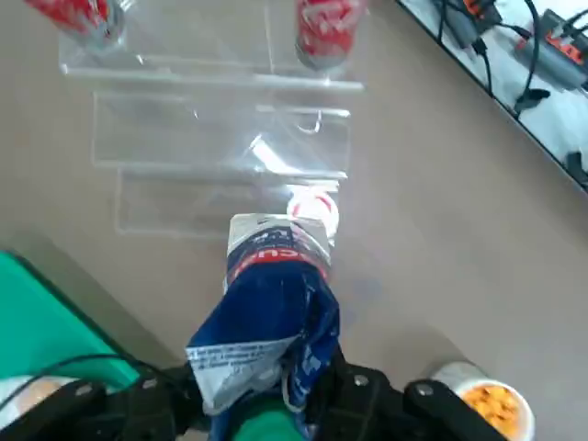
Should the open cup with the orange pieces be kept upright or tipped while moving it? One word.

Upright

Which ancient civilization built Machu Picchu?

The Inca

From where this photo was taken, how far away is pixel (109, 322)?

49.9 cm

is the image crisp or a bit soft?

A bit soft and blurry

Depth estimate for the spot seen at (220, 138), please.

48.3 cm

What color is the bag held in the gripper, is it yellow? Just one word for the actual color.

Blue

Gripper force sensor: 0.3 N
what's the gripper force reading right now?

0.3 N

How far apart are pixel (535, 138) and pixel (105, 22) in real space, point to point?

52.8 cm

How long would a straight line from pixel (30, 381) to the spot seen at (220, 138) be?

42.1 cm

